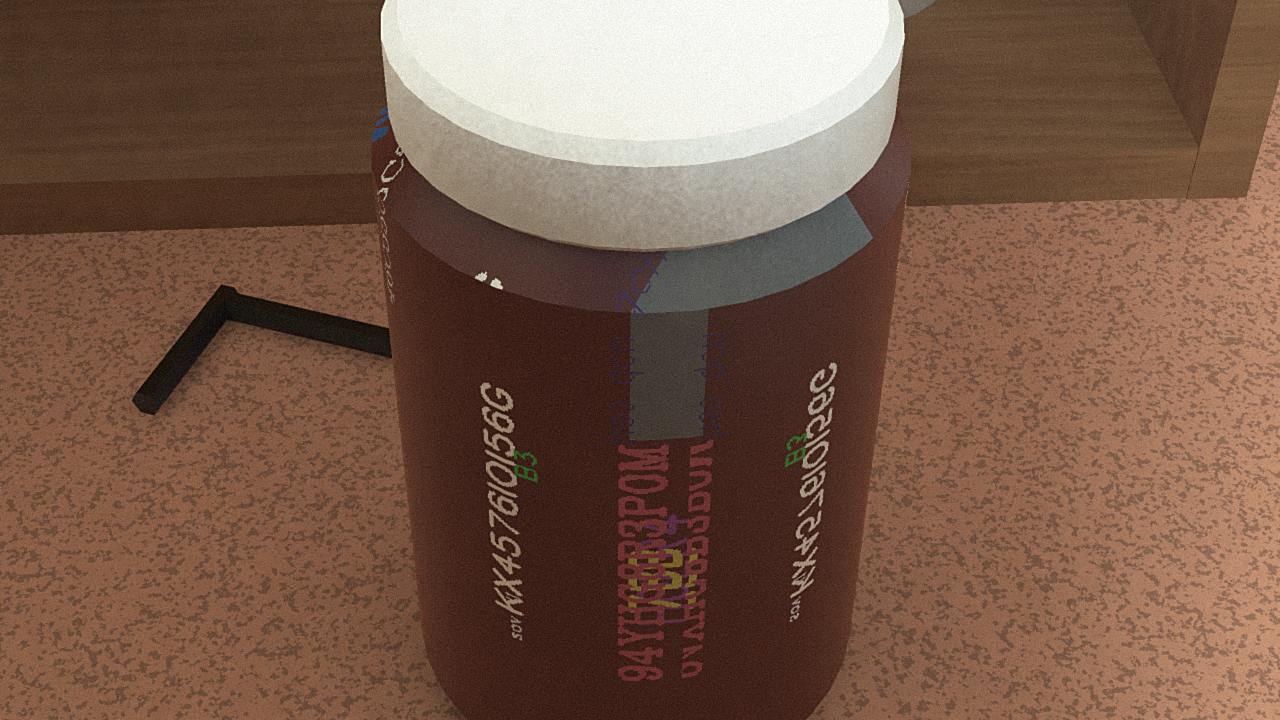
Is the camera closer to the point at [339, 397] than to the jar at [639, 341]?
A) No
B) Yes
A
The point at [446, 33] — depth?
A) 8.3 in
B) 17.3 in
A
What's the z-distance of the point at [413, 593] from the camera?
A) 5.7 in
B) 8.2 in
C) 11.7 in
C
How distant is the jar at [639, 341] from the point at [592, 159]?
A) 1.8 in
B) 0.9 in
B
As seen in the photo, which lies farther from the camera: the point at [772, 470] or the point at [592, 159]?
A) the point at [592, 159]
B) the point at [772, 470]
B
